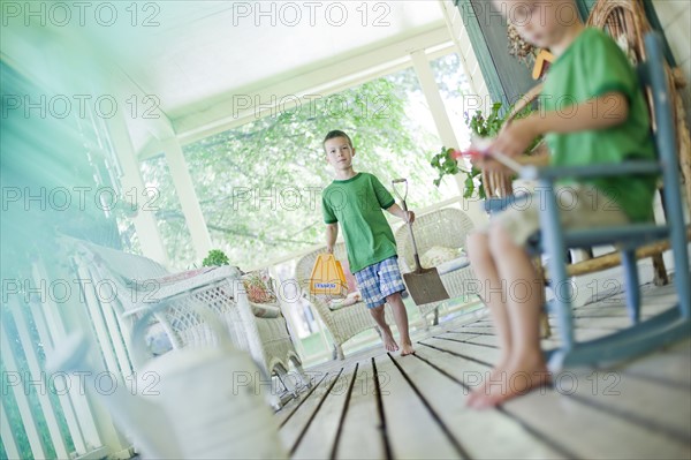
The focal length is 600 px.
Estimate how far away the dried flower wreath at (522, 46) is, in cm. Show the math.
Edges: (506, 28), (535, 57)
Real size ≈ 20.6 cm
Size in pixels = √((535 - 506)² + (57 - 28)²) = 41 px
Distance = focal length × real size / size in pixels = 600 × 20.6 / 41 = 301.5 cm
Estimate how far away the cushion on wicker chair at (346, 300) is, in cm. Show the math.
Edges: (327, 307), (361, 296)
Real size ≈ 29.1 cm
Size in pixels = √((361 - 327)² + (307 - 296)²) = 36 px
Distance = focal length × real size / size in pixels = 600 × 29.1 / 36 = 485.0 cm
